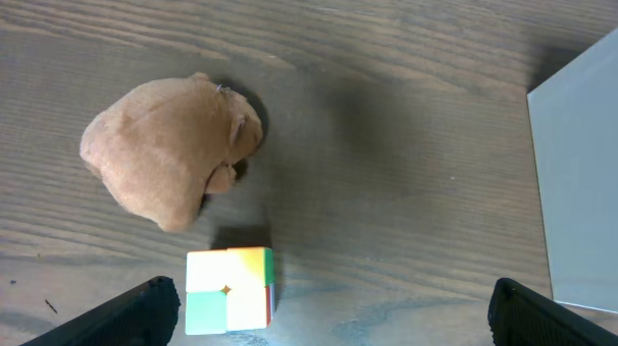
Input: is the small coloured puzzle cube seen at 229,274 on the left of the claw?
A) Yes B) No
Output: A
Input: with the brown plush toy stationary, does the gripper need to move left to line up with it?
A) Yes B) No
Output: A
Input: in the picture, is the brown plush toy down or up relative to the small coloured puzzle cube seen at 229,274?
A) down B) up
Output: B
